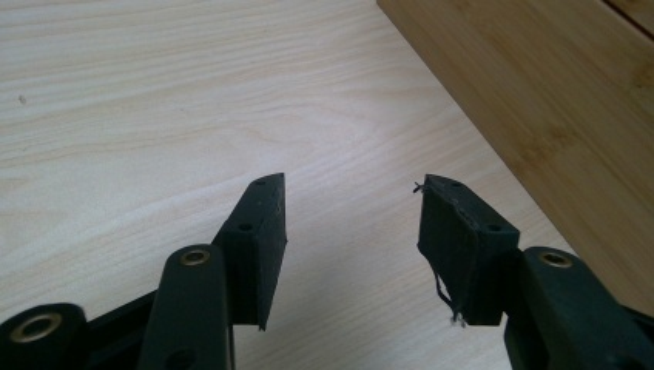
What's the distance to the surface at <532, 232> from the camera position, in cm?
15 cm

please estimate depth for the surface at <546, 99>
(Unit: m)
0.14 m

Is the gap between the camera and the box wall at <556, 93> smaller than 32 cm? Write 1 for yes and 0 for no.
1

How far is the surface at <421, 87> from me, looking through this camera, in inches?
7 in

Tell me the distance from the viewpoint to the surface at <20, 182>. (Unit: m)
0.13 m

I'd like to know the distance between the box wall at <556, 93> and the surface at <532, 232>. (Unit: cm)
6 cm

